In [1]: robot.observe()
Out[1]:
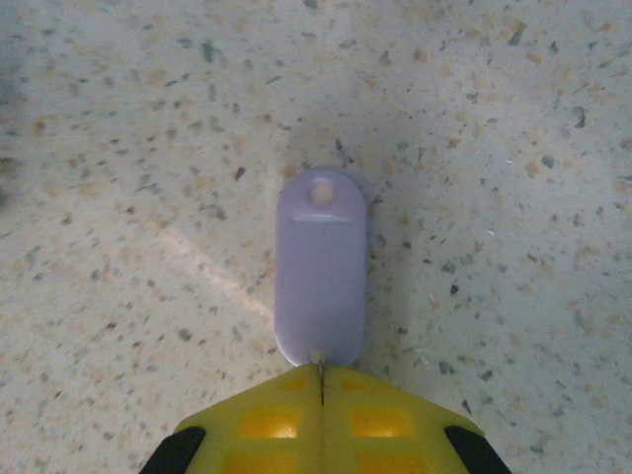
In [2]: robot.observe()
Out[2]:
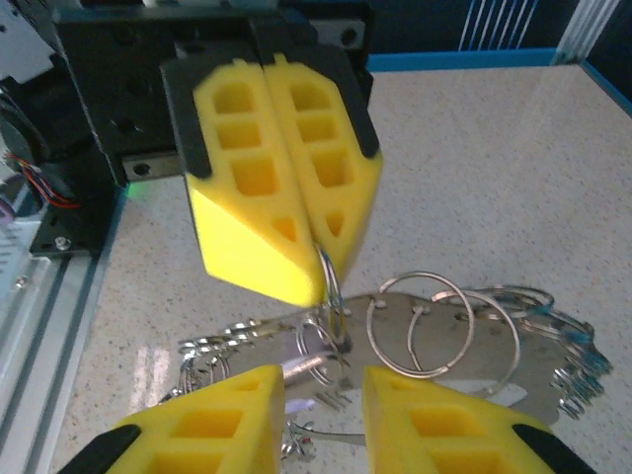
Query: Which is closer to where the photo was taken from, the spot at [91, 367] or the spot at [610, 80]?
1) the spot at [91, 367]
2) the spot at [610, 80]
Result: 1) the spot at [91, 367]
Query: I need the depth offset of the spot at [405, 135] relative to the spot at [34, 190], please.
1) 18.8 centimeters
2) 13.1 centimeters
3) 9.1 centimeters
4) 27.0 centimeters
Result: 3) 9.1 centimeters
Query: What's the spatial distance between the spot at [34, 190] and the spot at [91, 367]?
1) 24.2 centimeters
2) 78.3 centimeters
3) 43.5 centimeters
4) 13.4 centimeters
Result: 1) 24.2 centimeters
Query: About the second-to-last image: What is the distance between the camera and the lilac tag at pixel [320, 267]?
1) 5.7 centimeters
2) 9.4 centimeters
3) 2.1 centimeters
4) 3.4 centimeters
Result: 2) 9.4 centimeters
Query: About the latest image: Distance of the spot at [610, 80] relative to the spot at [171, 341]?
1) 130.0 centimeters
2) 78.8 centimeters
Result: 2) 78.8 centimeters
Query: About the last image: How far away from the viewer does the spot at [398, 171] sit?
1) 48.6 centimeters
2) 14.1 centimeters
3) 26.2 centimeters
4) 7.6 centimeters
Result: 1) 48.6 centimeters
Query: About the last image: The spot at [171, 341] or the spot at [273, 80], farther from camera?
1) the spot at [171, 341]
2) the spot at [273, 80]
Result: 1) the spot at [171, 341]
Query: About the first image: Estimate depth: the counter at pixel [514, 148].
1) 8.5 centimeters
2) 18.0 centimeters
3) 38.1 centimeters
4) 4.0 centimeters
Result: 1) 8.5 centimeters
